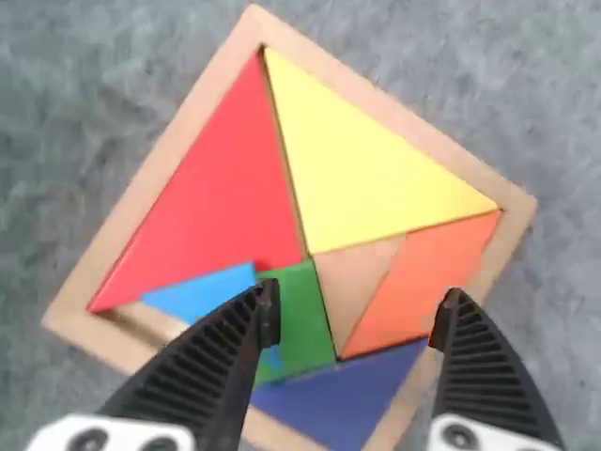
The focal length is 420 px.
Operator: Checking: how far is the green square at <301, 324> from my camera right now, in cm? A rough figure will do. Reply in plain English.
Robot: Measured from the camera, the green square at <301, 324> is 14 centimeters away.
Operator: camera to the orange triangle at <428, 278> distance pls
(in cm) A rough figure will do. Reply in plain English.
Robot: The z-distance from the camera to the orange triangle at <428, 278> is 15 centimeters.
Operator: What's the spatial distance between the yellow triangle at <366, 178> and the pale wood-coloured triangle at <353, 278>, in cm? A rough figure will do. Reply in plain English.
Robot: The distance separating the yellow triangle at <366, 178> and the pale wood-coloured triangle at <353, 278> is roughly 3 centimeters.
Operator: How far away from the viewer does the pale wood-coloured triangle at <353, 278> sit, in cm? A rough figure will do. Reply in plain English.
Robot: From where the picture was taken, the pale wood-coloured triangle at <353, 278> is about 14 centimeters away.
